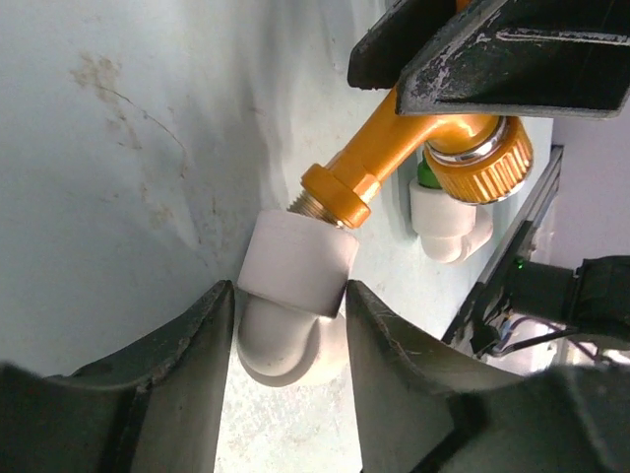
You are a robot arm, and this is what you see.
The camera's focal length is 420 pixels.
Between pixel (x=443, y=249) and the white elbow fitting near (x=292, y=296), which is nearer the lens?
The white elbow fitting near (x=292, y=296)
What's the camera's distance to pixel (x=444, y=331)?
37.0 cm
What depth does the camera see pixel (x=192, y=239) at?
13.6 cm
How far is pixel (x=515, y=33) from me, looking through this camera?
12.5 cm
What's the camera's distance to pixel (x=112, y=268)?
11.5 cm
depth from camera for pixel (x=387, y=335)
9.5 cm
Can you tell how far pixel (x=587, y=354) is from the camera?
46.1 cm
